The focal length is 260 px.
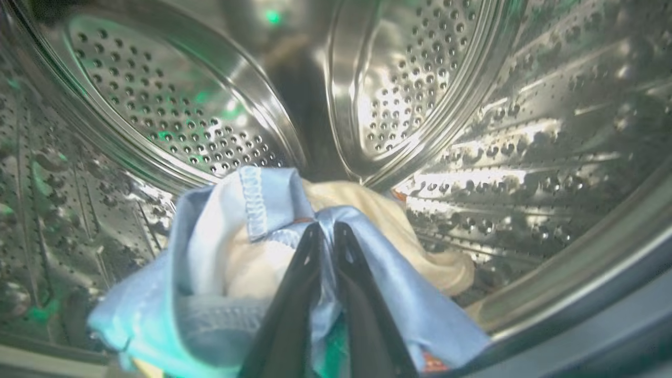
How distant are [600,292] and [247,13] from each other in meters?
0.344

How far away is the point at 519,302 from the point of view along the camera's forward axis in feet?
0.385

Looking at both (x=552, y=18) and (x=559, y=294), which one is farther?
(x=552, y=18)

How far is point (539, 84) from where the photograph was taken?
0.249 m

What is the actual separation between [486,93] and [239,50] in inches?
11.41

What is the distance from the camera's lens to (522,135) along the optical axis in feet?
0.844

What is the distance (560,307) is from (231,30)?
351mm

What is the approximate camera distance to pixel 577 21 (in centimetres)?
21.2

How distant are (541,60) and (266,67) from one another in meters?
0.291

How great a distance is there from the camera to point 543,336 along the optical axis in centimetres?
10.1

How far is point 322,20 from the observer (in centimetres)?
26.7

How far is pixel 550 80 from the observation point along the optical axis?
0.240m

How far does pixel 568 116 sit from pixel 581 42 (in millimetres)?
64

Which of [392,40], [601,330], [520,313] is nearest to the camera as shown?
[601,330]

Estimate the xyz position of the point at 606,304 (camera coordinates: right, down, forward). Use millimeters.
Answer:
(100, 39, 90)

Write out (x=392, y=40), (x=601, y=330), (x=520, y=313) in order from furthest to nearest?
(x=392, y=40)
(x=520, y=313)
(x=601, y=330)

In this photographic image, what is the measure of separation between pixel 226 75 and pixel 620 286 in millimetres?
372

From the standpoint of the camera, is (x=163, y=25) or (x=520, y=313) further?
(x=163, y=25)

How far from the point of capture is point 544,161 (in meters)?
0.231

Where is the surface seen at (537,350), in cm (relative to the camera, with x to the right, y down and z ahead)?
(8.1, 6.1, 10.0)

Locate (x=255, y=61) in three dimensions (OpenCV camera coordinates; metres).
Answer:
(-0.095, -0.162, 0.293)

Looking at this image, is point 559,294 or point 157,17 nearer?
point 559,294

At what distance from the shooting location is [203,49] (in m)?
0.285
